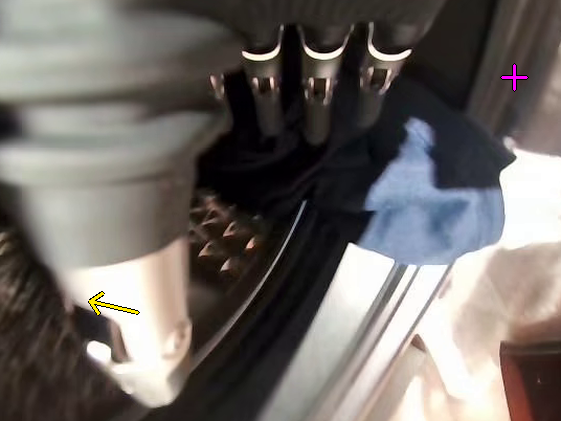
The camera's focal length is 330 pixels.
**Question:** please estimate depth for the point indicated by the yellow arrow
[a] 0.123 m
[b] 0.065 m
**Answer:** [b] 0.065 m

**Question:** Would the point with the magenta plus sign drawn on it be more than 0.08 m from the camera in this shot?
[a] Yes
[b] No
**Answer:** [a] Yes

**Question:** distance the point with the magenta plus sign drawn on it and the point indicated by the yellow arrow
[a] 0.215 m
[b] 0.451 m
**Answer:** [a] 0.215 m

